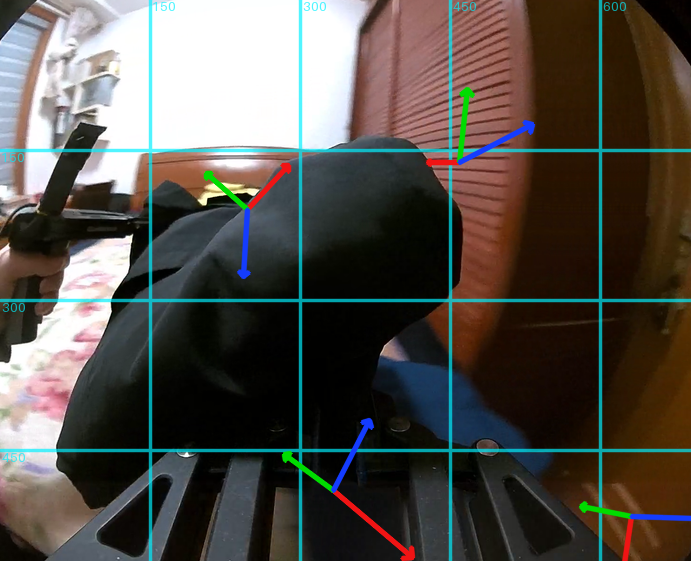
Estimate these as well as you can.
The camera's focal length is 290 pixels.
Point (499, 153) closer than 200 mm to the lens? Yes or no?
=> No.
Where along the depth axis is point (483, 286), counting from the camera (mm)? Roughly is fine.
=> 488
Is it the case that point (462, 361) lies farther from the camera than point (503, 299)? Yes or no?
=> Yes.
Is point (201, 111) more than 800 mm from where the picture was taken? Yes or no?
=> Yes.
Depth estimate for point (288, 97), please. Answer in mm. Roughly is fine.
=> 1805
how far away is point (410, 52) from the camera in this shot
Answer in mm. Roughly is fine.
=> 731
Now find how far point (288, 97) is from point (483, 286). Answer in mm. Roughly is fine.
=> 2002
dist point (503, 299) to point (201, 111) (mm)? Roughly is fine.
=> 2244
